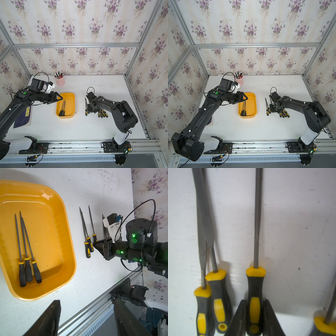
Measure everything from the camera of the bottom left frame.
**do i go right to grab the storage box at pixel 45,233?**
No

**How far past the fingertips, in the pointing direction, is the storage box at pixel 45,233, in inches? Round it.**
Approximately 9 inches

